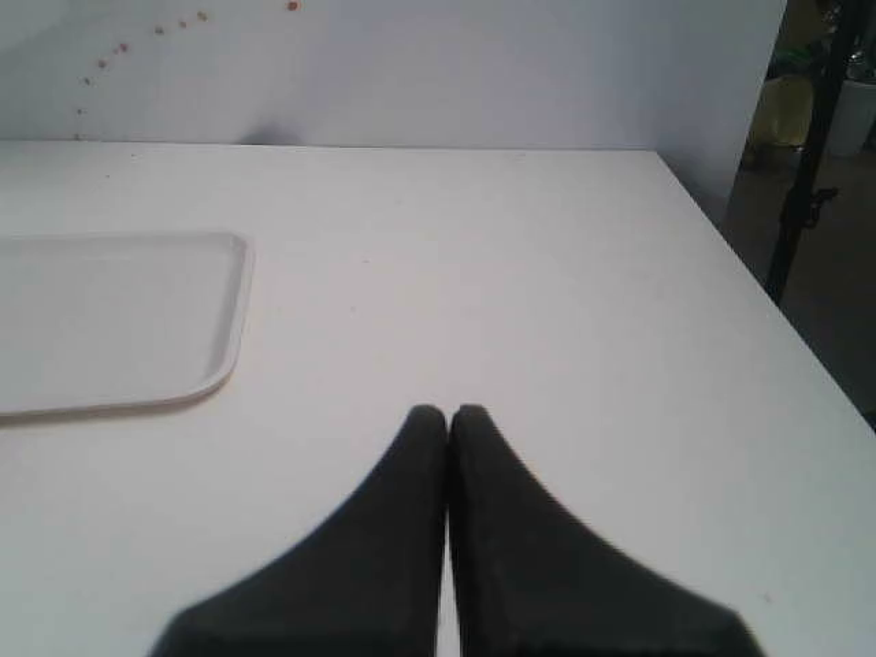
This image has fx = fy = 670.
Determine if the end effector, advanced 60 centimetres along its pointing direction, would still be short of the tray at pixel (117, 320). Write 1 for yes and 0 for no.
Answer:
0
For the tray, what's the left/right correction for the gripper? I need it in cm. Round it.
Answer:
Roughly 21 centimetres left for the tray.
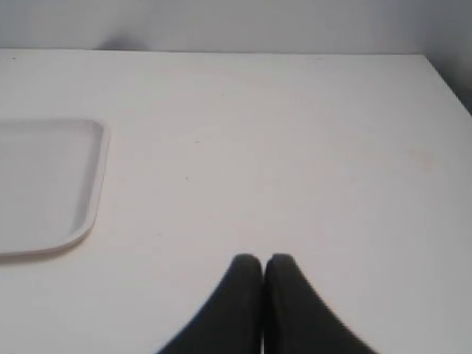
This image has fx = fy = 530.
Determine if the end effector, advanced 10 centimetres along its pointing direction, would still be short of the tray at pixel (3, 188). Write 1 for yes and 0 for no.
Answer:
1
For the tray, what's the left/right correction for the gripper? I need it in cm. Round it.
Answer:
Roughly 21 centimetres left for the tray.
